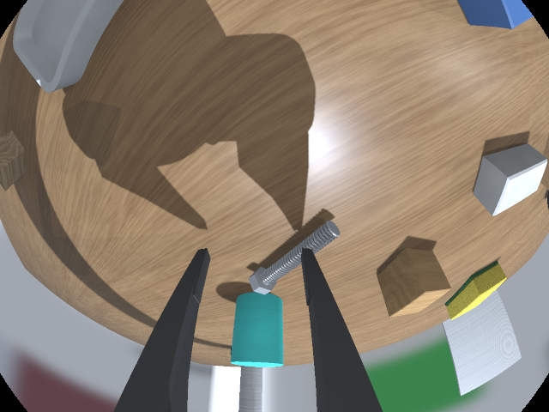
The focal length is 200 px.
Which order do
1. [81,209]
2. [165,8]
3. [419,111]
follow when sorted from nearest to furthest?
1. [165,8]
2. [419,111]
3. [81,209]

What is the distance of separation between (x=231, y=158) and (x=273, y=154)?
1.8cm

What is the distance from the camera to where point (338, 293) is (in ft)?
0.525

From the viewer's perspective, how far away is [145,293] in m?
0.177

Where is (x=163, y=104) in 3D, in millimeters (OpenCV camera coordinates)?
(-44, -40, 64)

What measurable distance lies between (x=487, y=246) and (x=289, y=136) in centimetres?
26.6

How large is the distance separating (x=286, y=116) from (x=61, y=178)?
0.506ft

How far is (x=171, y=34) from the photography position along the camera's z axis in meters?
0.046

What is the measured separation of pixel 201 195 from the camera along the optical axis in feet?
0.303

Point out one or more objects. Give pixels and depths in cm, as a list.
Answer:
- block (412, 281): 10.5 cm
- cylinder (258, 330): 12.8 cm
- sponge (475, 290): 16.5 cm
- bolt (292, 258): 10.6 cm

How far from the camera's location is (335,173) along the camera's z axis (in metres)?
0.085

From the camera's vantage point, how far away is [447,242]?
121mm

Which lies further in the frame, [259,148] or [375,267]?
[375,267]

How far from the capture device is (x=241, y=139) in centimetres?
7.5

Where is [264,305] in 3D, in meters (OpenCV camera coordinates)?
(-0.008, 0.080, 0.146)

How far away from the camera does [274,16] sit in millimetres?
45

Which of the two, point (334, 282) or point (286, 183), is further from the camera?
point (334, 282)

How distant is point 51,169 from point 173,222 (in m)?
0.109
